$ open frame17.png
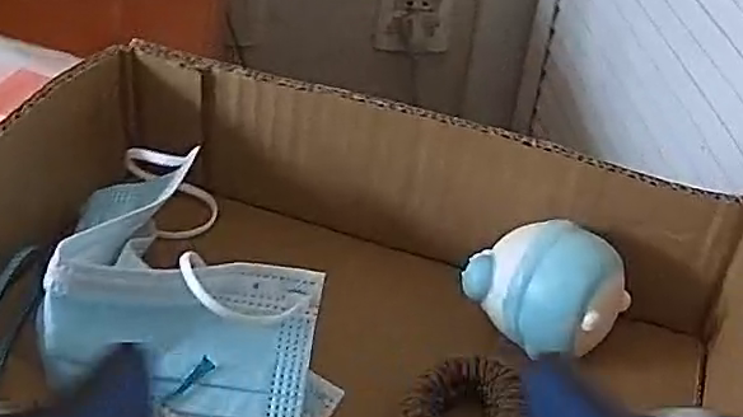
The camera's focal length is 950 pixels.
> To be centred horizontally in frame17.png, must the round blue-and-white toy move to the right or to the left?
Left
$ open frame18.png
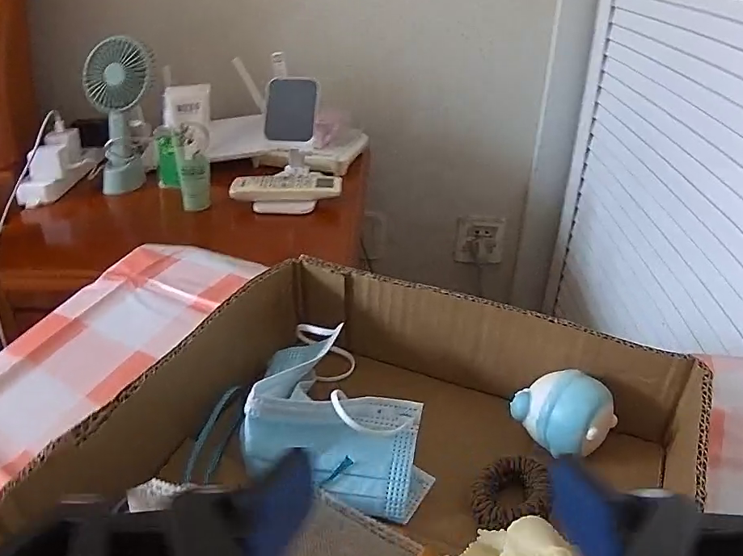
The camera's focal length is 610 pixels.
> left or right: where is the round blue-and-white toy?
Right
